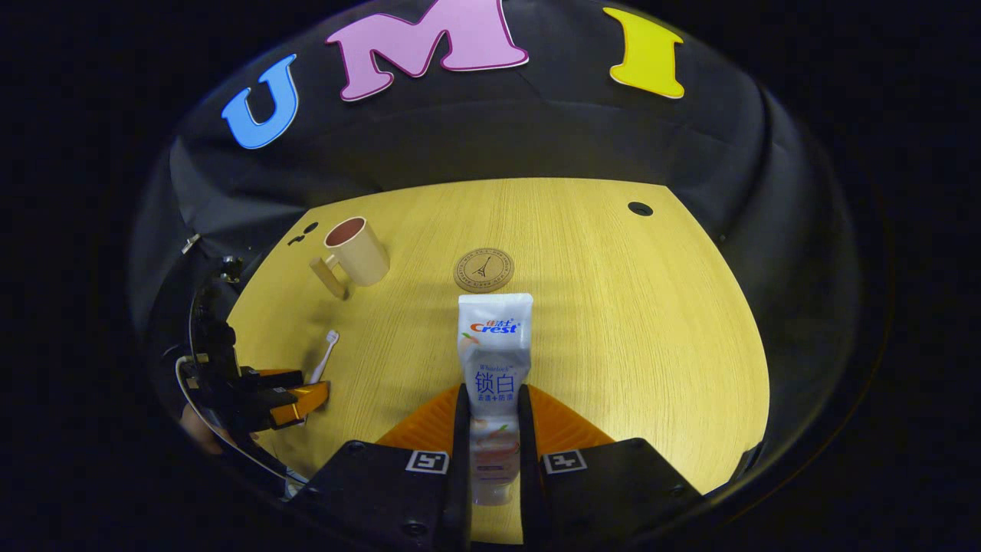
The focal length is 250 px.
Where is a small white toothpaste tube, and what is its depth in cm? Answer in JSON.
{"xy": [495, 315], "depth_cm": 12.6}
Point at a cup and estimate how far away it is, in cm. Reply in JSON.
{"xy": [352, 244], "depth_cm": 31.4}
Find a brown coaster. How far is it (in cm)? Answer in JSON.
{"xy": [485, 267], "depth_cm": 37.4}
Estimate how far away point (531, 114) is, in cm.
37.8
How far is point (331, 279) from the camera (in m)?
0.317
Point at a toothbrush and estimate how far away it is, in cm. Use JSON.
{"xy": [332, 334], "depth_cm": 30.6}
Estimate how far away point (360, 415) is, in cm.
22.8
